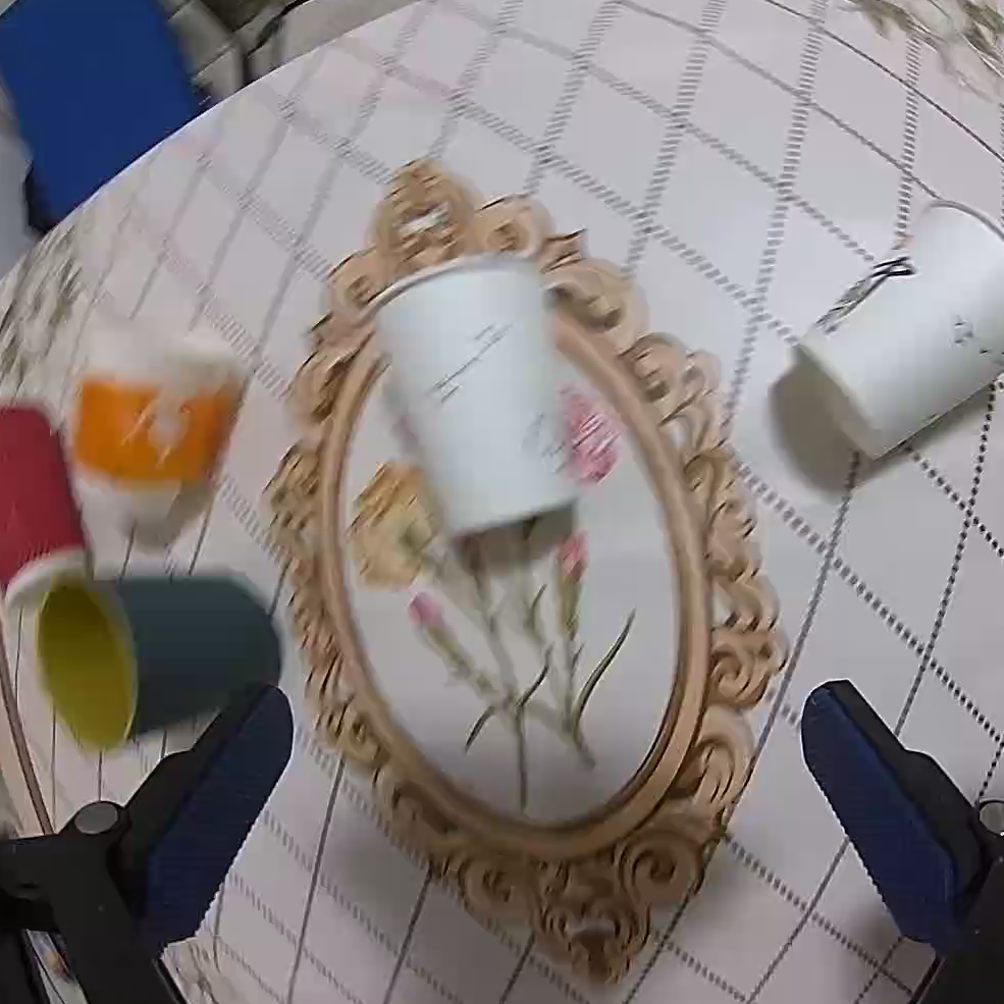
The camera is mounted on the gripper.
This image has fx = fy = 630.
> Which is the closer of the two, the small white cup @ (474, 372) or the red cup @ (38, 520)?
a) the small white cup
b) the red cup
a
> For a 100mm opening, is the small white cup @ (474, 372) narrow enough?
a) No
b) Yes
b
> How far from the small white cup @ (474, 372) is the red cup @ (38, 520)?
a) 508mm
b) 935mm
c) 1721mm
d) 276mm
d
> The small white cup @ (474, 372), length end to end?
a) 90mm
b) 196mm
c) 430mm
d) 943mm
a
